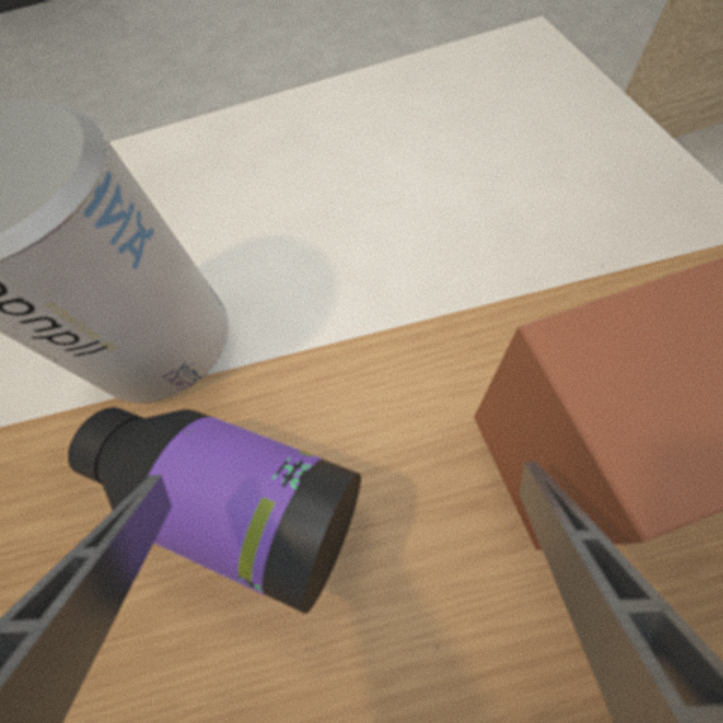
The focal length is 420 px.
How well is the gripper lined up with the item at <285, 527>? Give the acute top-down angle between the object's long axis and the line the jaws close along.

23 degrees.

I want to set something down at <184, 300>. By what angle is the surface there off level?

90 degrees.

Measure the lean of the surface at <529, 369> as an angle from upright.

0 degrees.

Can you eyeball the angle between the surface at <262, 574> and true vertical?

45 degrees.

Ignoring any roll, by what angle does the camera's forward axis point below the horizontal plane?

64 degrees.

